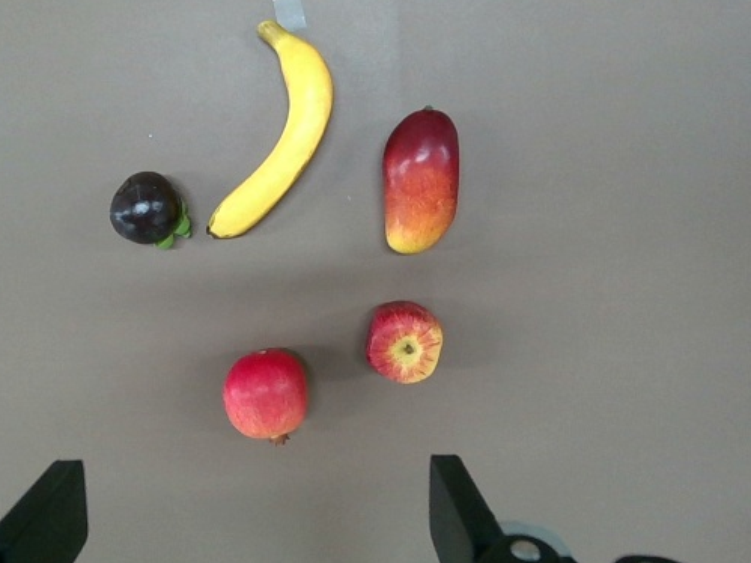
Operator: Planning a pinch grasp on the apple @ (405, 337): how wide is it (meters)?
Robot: 0.061
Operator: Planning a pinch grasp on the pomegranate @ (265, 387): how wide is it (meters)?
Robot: 0.073
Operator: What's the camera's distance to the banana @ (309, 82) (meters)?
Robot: 0.481
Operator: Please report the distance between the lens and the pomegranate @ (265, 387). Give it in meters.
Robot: 0.498
